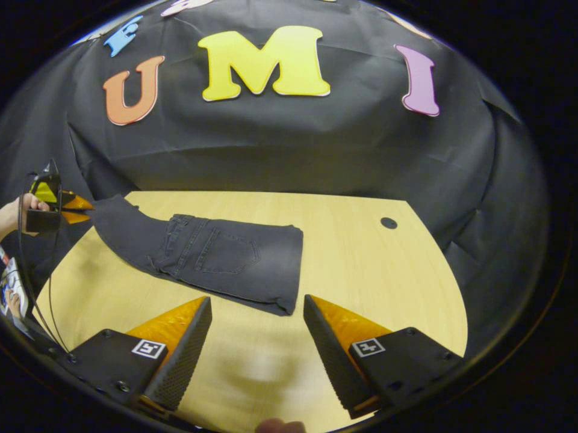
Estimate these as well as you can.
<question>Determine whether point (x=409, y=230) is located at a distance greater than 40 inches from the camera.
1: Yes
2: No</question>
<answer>2</answer>
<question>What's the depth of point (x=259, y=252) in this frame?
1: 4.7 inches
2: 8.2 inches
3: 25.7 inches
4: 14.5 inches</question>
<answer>4</answer>
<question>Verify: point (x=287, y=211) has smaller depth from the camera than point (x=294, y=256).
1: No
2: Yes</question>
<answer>1</answer>
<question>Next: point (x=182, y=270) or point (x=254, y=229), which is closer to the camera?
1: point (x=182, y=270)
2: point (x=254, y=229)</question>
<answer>1</answer>
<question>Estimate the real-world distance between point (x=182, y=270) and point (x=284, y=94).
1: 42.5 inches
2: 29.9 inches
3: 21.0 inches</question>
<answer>3</answer>
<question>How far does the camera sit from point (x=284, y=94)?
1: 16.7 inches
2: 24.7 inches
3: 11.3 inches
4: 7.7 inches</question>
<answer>1</answer>
